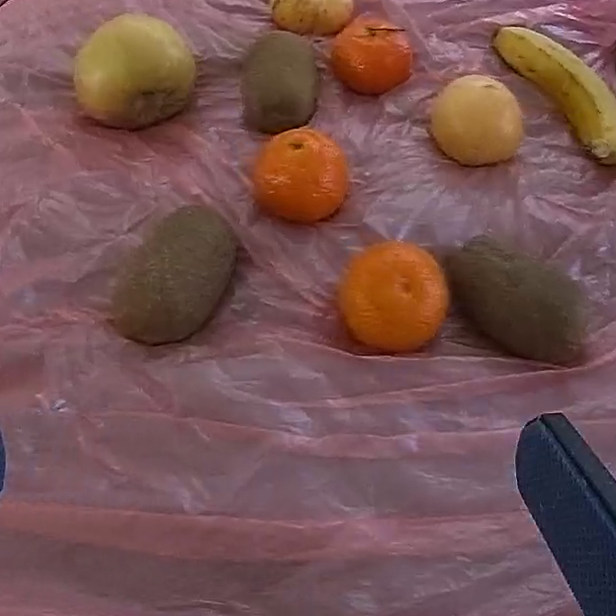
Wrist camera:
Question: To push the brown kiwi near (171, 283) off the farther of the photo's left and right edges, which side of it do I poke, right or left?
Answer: left

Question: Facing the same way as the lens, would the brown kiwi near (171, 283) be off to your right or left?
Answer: left

